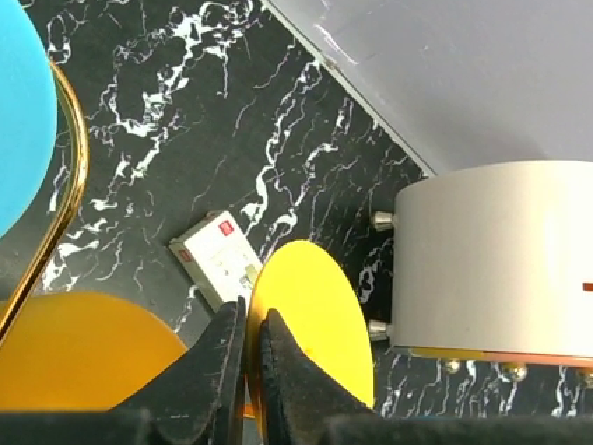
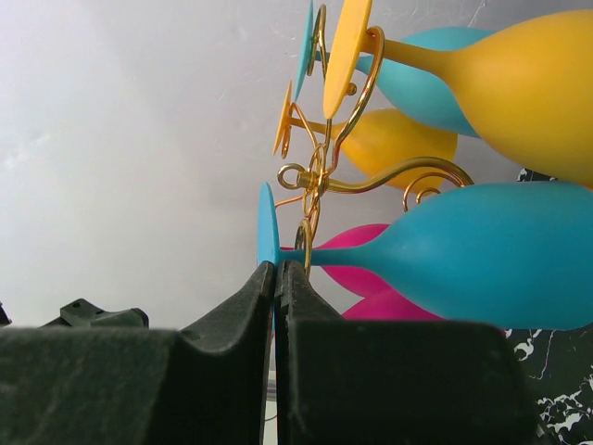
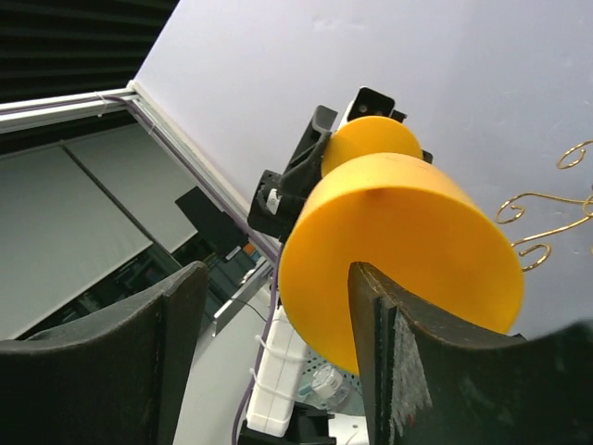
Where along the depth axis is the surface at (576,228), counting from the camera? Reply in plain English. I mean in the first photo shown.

It's roughly 467 millimeters from the lens.

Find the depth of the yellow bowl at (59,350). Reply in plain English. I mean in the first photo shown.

It's about 181 millimeters away.

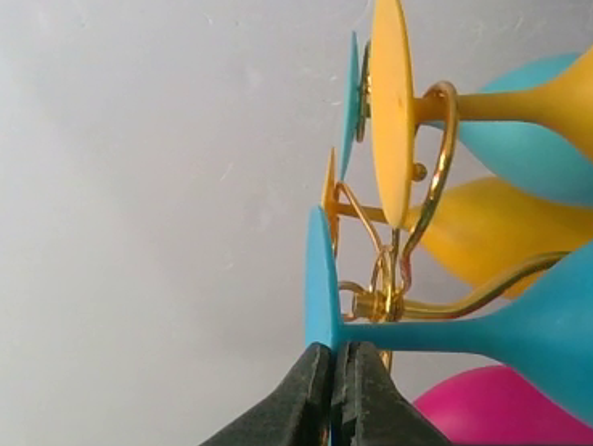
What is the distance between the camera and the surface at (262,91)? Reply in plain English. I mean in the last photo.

Estimated at 518 millimeters.

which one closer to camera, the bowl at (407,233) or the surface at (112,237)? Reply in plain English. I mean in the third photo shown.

The bowl at (407,233) sits closer.

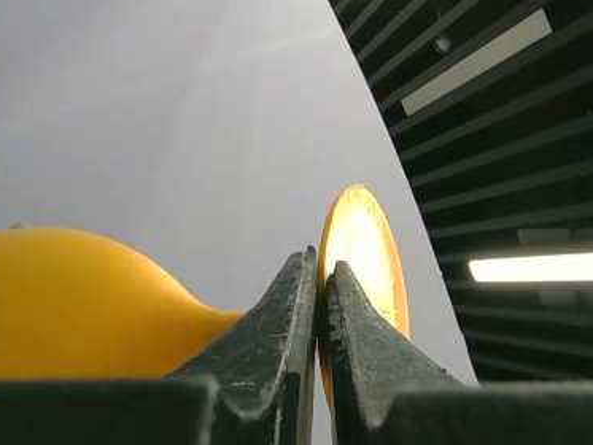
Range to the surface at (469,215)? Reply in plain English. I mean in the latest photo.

Its depth is about 3614 millimeters.

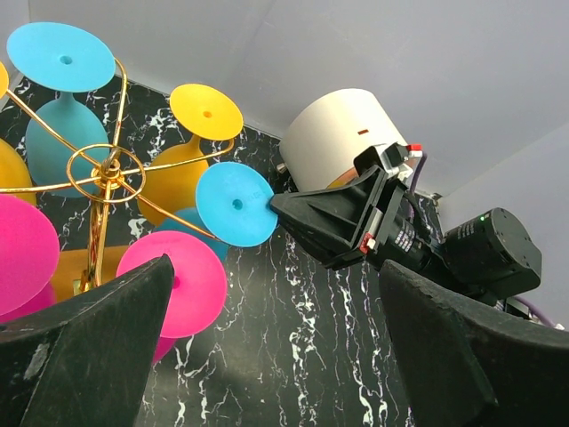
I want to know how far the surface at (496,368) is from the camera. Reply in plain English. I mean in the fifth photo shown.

I'd estimate 3854 millimeters.

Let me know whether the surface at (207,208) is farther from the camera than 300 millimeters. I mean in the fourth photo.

yes

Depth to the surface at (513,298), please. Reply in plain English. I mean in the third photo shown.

Roughly 124 millimeters.

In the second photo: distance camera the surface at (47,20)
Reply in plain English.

Roughly 439 millimeters from the viewpoint.

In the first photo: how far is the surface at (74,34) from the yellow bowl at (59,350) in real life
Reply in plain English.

Somewhere around 367 millimeters.

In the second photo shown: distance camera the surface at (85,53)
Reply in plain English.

456 millimeters.

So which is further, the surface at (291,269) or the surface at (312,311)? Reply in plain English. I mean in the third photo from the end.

It would be the surface at (291,269).

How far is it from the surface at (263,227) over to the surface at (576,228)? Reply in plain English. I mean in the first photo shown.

Somewhere around 281 millimeters.

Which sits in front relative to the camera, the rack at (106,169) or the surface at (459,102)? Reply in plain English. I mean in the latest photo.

Going with the rack at (106,169).

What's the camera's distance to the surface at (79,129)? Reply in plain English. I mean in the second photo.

Looks like 500 millimeters.

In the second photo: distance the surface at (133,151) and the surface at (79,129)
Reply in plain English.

I'd say 76 millimeters.

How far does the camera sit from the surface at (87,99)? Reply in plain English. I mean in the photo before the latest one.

It's roughly 875 millimeters from the lens.

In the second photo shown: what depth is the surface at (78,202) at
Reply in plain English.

Looks like 551 millimeters.

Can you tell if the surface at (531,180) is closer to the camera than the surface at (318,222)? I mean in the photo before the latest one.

no

